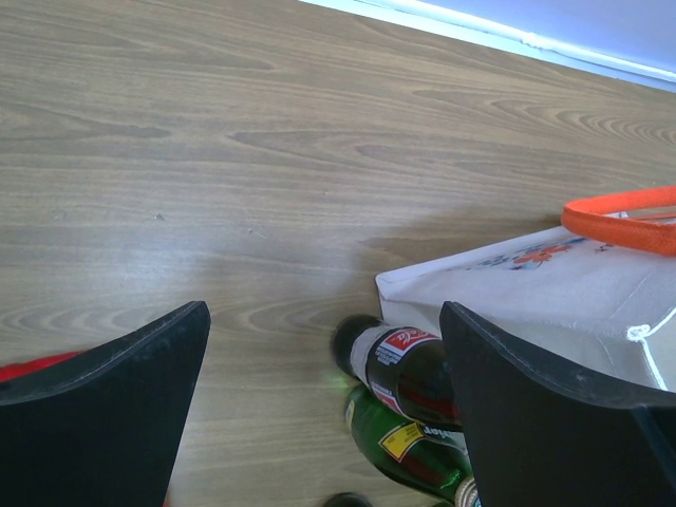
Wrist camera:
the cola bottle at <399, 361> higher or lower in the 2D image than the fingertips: lower
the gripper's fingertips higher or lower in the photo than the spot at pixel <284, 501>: higher
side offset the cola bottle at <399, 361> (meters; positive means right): 0.044
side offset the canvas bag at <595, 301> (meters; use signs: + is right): 0.136
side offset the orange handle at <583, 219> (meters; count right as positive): 0.174
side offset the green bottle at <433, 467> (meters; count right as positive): 0.067
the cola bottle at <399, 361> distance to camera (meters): 0.265
